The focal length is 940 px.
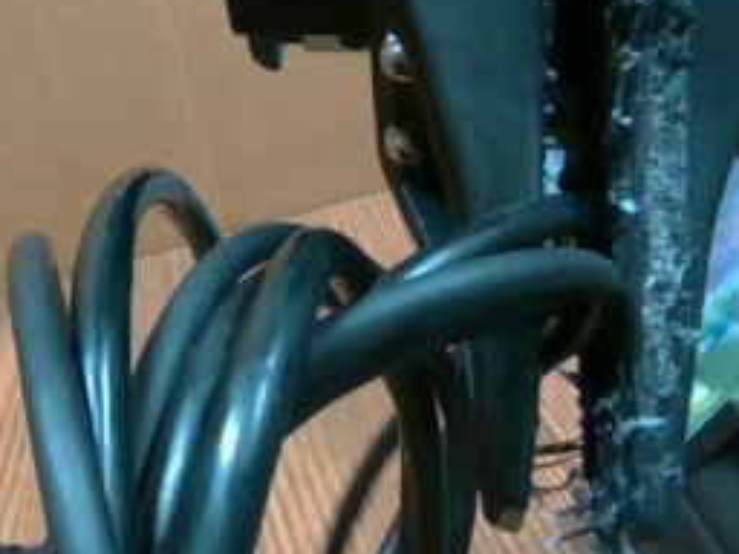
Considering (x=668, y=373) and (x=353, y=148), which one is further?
(x=353, y=148)

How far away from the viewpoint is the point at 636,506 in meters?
0.110

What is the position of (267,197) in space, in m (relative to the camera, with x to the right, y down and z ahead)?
(-0.095, -0.072, 0.854)

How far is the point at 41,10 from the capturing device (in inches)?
28.07

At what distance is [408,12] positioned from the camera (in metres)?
0.115

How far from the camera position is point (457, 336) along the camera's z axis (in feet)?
0.323

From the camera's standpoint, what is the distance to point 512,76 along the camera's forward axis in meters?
0.114

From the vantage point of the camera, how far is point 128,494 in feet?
0.251

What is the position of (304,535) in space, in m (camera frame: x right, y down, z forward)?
(-0.040, 0.153, 0.567)

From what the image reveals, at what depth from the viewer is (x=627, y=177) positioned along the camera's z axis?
0.365 ft

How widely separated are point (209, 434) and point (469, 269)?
0.108 feet

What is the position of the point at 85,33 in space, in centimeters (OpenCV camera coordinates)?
(-23.0, -20.0, 73.2)

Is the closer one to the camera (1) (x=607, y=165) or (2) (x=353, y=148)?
(1) (x=607, y=165)

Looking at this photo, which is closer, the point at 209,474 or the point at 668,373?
the point at 209,474

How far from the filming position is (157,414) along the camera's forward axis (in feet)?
0.275

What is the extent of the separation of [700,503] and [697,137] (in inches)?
11.12

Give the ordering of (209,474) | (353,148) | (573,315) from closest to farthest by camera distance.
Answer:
(209,474), (573,315), (353,148)

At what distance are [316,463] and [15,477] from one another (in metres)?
0.214

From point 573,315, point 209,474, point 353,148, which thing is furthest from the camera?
point 353,148

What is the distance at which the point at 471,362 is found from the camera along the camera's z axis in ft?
0.368

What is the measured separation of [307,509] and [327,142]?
36.8 cm

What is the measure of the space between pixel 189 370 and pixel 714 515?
312mm
